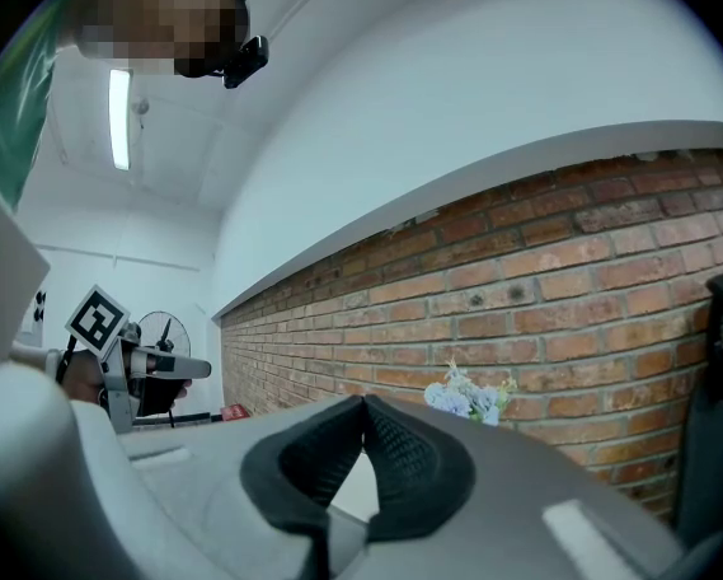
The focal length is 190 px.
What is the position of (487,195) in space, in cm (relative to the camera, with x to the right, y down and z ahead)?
(30.2, -23.3, 39.1)

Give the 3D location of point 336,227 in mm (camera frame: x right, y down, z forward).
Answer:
(-71, -175, 520)

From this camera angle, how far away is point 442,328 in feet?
1.41

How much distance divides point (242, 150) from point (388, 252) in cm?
237.3

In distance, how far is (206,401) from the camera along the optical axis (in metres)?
1.91

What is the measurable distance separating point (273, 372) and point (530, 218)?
1.26 metres

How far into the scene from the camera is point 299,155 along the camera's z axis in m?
0.82

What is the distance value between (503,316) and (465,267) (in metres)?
0.14

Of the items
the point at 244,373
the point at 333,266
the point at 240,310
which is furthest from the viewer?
the point at 240,310

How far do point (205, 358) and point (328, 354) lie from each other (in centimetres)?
247.9

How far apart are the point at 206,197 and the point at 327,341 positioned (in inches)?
124.43

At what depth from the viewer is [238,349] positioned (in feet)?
5.08

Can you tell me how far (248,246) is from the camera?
1.13 metres

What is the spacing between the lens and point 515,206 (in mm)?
347

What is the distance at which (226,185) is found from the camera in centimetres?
218.2

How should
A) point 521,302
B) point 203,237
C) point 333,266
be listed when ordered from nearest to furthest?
point 521,302 → point 333,266 → point 203,237

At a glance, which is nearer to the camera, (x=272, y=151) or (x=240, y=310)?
(x=272, y=151)

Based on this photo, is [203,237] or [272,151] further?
[203,237]

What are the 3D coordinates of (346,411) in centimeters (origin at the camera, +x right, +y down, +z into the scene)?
(-0.8, 6.3, 8.8)

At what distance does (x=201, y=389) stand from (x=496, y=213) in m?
3.23

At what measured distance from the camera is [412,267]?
1.669 feet

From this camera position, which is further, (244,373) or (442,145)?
(244,373)

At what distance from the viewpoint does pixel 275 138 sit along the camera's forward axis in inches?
50.25
